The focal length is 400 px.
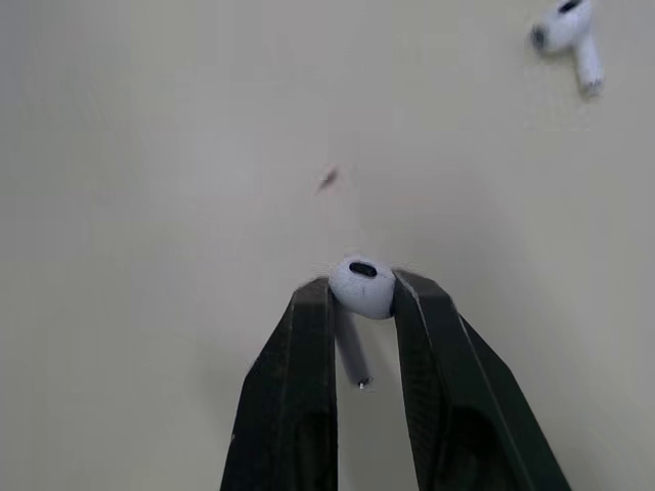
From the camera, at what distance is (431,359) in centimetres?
6.6

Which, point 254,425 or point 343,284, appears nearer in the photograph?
point 254,425

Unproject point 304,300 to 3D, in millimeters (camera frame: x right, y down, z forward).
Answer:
(-5, 10, 79)

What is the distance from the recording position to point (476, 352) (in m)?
0.067

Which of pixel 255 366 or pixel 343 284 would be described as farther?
pixel 343 284

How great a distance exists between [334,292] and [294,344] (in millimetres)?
23

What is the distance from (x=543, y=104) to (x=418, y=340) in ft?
0.345

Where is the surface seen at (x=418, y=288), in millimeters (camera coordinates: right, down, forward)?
(18, 9, 83)

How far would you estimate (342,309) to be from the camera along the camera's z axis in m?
0.094

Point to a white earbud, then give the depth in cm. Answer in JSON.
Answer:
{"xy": [361, 284], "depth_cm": 9.0}

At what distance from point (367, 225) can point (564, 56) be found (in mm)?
91

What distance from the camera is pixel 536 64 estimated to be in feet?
0.443

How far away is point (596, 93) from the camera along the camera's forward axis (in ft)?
0.438

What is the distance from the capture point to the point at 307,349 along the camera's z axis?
2.69 inches

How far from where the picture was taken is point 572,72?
5.28 inches

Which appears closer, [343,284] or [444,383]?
[444,383]

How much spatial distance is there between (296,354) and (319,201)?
6.9 centimetres

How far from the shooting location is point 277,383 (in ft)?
0.211
